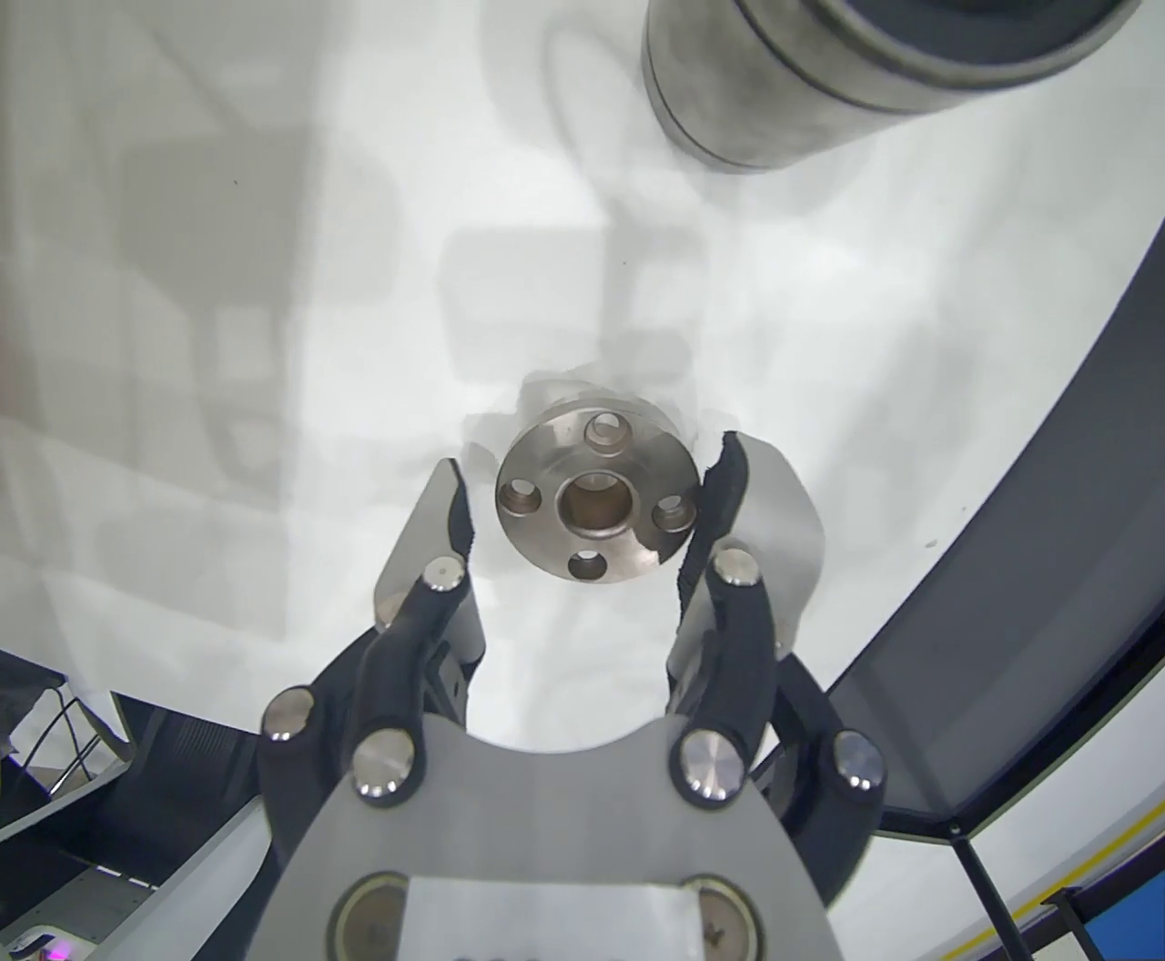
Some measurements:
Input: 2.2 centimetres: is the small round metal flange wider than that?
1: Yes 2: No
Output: 1
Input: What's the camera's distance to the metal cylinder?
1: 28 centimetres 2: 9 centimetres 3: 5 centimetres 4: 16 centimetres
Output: 3
